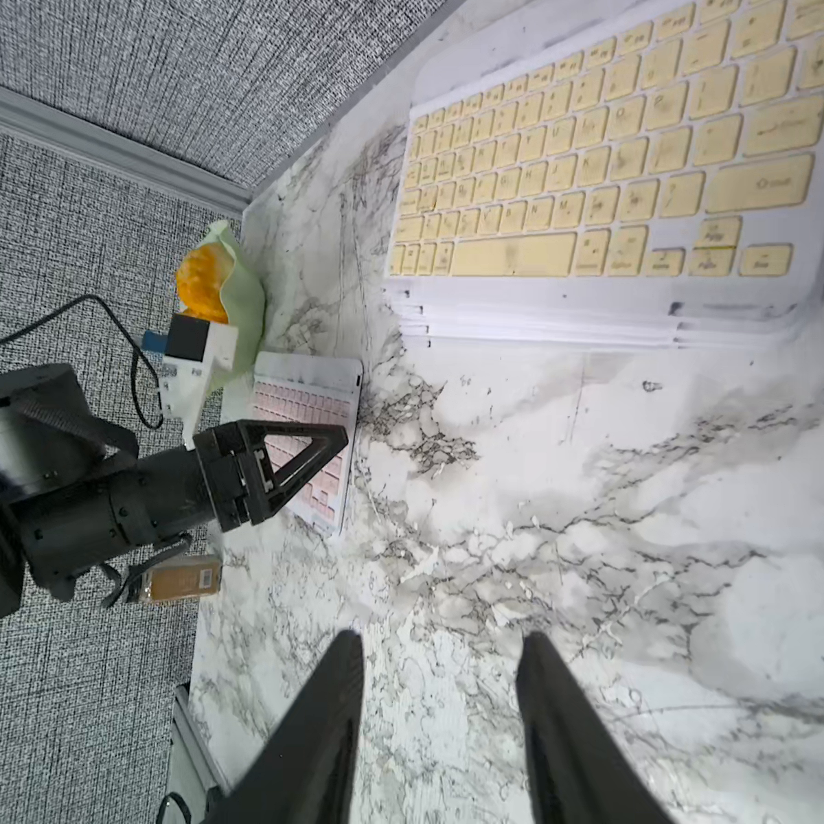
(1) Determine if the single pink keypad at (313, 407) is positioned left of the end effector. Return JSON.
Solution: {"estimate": true}
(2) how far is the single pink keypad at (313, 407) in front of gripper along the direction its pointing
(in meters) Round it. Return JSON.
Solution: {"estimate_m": 0.35}
